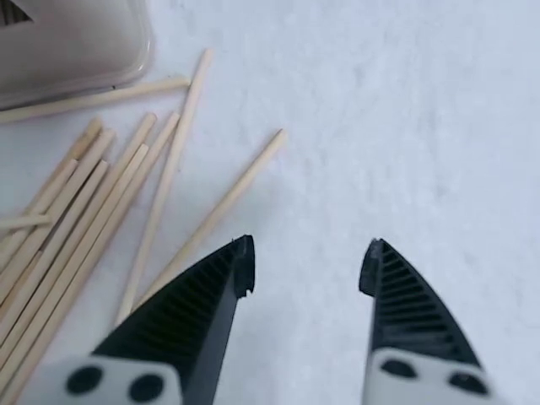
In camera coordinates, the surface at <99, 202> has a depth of 0.193 meters.
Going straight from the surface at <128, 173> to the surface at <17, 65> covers 0.065 meters.
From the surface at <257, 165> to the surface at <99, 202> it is 0.081 meters.
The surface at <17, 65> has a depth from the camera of 0.162 meters.
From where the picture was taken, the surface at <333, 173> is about 0.204 meters away.
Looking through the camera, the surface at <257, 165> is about 0.200 meters away.
